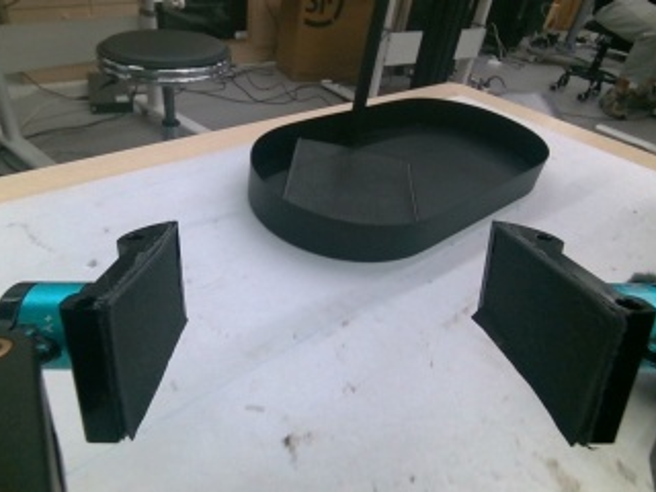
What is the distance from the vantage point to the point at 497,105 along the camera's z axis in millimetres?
658

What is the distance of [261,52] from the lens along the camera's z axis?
8.588ft

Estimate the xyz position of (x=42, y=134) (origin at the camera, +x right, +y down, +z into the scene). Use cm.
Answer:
(-110.1, -43.1, 161.2)

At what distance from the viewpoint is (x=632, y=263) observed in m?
0.336

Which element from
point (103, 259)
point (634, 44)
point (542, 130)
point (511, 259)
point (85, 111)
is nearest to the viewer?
point (511, 259)

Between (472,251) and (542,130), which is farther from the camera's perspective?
(542,130)

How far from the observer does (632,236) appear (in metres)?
0.367

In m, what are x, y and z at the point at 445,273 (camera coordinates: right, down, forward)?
(0.075, 0.018, 0.293)

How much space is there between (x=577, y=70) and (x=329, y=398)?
4089mm

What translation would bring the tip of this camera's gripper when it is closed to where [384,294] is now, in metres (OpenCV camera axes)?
(0.032, 0.022, 0.154)

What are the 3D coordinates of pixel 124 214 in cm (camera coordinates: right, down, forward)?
(-13.9, -2.2, 29.1)

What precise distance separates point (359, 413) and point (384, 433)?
0.013 meters

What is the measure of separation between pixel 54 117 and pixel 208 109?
0.656m

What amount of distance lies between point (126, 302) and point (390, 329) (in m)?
0.188

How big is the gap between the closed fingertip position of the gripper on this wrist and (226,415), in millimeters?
110

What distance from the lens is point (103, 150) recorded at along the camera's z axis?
1.587 metres

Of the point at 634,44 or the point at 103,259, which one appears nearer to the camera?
the point at 103,259

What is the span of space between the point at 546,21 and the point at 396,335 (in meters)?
4.538

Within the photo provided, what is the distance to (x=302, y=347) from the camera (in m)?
0.225

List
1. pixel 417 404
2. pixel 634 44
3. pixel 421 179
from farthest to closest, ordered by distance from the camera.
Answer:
pixel 634 44, pixel 421 179, pixel 417 404

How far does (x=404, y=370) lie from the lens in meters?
0.224

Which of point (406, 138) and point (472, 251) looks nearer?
point (472, 251)

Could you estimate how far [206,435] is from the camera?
17.9 centimetres

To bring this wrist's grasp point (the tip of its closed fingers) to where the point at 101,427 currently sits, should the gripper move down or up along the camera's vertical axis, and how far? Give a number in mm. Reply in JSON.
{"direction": "down", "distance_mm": 25}

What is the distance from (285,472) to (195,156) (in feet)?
0.909

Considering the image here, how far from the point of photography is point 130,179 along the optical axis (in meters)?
0.325

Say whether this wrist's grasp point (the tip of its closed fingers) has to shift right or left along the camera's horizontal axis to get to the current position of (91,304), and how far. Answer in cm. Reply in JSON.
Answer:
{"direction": "left", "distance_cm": 3.9}
